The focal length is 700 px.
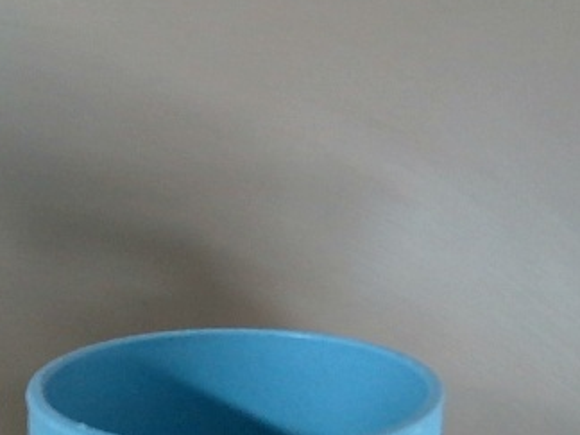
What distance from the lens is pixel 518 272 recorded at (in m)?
0.25

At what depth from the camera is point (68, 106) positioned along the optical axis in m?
0.24

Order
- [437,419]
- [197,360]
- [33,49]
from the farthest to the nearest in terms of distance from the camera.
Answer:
[33,49] > [197,360] > [437,419]

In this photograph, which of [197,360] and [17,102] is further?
[17,102]

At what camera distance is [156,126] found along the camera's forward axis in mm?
245

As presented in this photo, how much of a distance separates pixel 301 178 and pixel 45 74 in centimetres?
9.7

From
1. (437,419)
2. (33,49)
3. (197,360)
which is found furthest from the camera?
(33,49)

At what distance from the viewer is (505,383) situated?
248mm

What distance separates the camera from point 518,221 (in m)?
0.25

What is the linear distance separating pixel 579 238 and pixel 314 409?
0.14 meters

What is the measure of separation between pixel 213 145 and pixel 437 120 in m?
0.08

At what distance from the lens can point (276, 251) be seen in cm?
24.7

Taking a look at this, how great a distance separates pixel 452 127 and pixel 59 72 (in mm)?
140

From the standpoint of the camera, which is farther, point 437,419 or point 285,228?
point 285,228

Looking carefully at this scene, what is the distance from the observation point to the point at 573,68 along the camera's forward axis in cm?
24.8

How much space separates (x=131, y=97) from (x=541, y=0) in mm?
149

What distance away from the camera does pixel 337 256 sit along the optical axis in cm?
24.7

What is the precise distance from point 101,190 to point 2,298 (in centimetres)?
5.2

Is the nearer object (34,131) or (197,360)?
(197,360)

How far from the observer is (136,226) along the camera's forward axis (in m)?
0.25

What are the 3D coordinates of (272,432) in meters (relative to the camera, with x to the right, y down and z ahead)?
(-0.004, 0.050, 0.160)

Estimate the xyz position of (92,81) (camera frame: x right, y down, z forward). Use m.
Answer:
(-0.069, -0.048, 0.245)

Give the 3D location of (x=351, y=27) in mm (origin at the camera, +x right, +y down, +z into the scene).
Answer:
(22, -67, 246)
